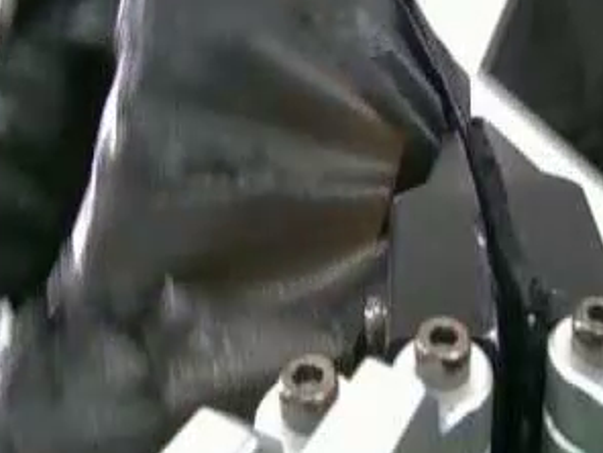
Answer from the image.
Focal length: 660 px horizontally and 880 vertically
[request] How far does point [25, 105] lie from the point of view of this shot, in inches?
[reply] 12.7 inches
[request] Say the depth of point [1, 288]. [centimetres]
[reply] 33.7 centimetres
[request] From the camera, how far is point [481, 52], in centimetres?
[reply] 44.4 centimetres
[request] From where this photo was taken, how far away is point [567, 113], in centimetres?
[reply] 38.4 centimetres
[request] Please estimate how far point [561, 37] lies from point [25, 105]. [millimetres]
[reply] 291 millimetres
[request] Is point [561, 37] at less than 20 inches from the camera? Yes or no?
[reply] yes
